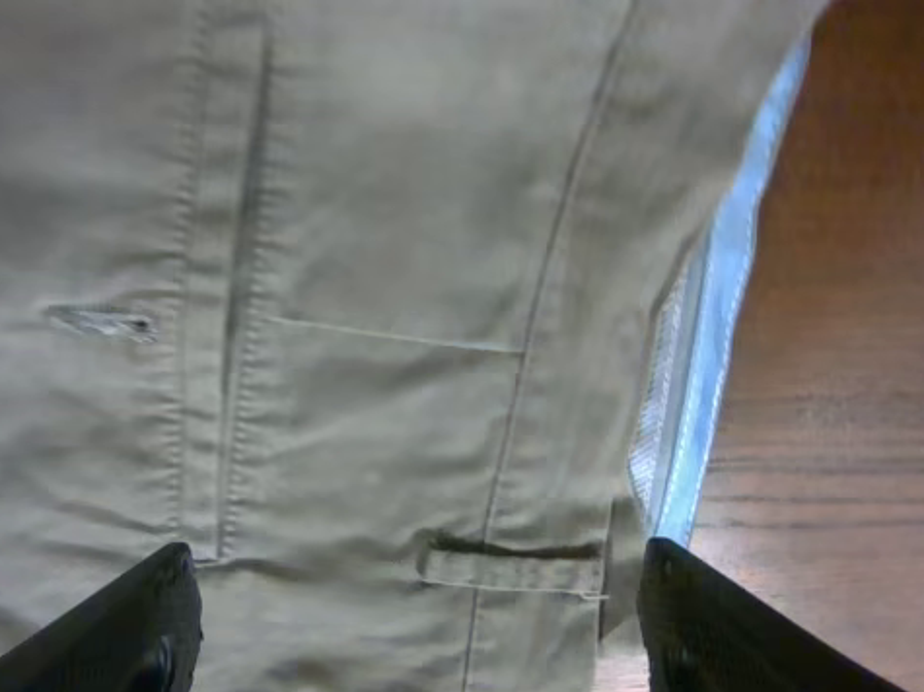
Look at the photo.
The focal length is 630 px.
* **Fingers up or down in cam image for the pale khaki cloth at pixel (242, 249):** up
* **the pale khaki cloth at pixel (242, 249) L-R distance from jaws:** left 0.05m
